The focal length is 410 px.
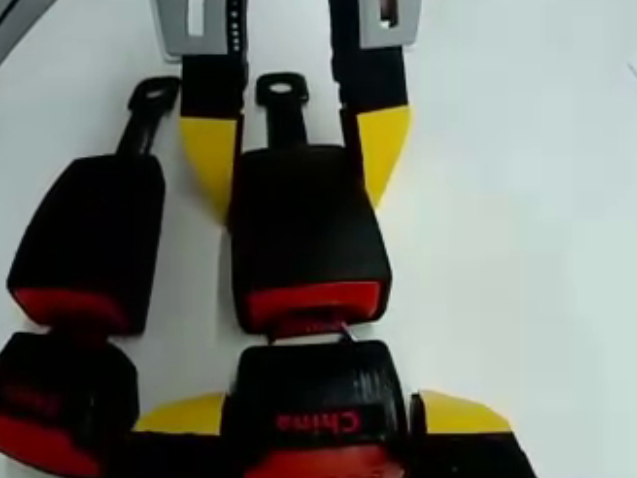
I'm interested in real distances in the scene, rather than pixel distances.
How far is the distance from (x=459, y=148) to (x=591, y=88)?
172 millimetres

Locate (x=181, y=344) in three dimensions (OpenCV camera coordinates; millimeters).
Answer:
(-49, 39, 140)

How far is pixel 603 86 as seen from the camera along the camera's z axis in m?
0.267

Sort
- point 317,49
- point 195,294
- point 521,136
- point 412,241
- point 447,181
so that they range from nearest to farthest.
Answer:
point 195,294, point 412,241, point 447,181, point 521,136, point 317,49

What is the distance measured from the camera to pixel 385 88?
14.3 cm

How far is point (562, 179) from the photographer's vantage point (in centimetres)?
20.3

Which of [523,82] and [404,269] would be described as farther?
[523,82]

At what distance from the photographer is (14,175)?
7.14 inches

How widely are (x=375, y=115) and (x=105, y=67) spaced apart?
0.207 metres

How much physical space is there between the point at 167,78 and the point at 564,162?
0.789ft

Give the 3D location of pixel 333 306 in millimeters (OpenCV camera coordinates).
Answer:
(5, 22, 132)

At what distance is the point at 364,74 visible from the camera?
13.9 centimetres

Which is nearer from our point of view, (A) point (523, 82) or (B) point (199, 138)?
(B) point (199, 138)

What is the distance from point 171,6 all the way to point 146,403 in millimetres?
135

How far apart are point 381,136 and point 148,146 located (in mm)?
116

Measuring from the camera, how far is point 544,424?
0.421ft

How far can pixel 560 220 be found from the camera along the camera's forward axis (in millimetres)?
186

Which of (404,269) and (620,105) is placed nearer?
(404,269)

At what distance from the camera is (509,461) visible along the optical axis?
71mm

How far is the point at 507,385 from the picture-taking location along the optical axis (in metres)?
0.138

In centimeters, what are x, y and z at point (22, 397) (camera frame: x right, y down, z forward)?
(-8.6, 4.8, 9.1)

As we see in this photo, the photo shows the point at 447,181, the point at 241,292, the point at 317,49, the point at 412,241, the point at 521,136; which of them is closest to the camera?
the point at 241,292

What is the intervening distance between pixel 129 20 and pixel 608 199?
375mm
